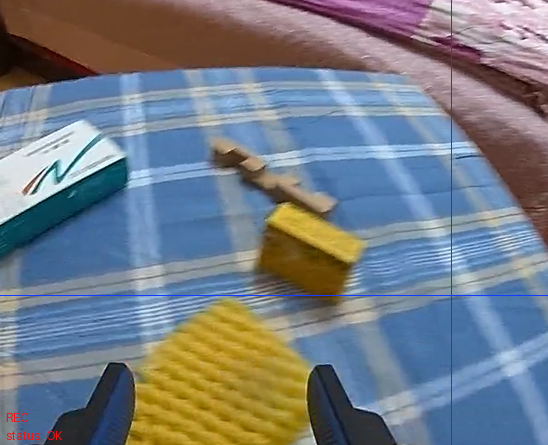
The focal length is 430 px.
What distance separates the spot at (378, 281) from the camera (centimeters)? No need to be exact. Approximately 20 centimetres
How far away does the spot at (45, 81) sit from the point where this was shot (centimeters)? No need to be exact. Approximately 132 centimetres
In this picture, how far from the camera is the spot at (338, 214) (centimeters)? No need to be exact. Approximately 22 centimetres
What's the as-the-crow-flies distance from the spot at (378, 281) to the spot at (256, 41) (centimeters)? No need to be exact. Approximately 64 centimetres
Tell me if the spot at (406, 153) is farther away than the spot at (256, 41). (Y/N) N
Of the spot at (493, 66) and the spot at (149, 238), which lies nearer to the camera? The spot at (149, 238)
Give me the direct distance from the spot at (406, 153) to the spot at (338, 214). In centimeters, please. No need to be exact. Approximately 9 centimetres
